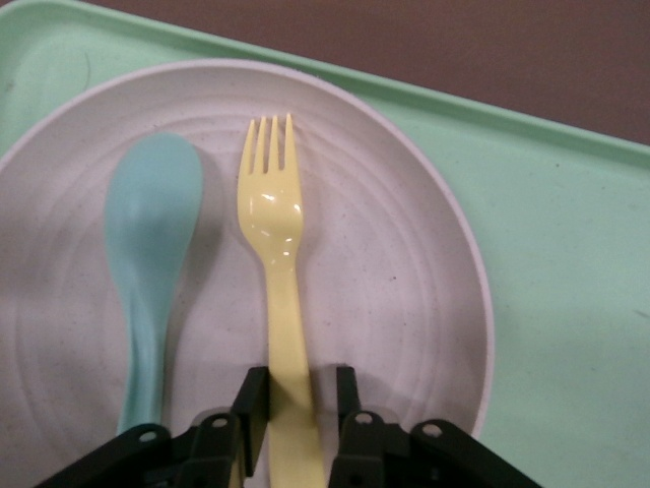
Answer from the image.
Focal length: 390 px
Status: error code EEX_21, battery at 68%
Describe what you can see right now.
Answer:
I see a teal spoon and a yellow fork on a pale pinkish plate, which sits on a light green tray, with my black gripper fingers on either side of the fork's handle.
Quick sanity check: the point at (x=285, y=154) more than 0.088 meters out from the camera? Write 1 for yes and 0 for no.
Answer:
1
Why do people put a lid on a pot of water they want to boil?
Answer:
A lid keeps the heat in, so the water boils sooner.
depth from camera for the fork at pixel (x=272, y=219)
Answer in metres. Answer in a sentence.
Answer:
In this image, the depth of the fork at pixel (x=272, y=219) is roughly 0.150 meters.
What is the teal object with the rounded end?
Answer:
It is a spoon.
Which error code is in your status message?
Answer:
EEX_21
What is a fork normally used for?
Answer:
A fork is normally used for picking up and eating food.
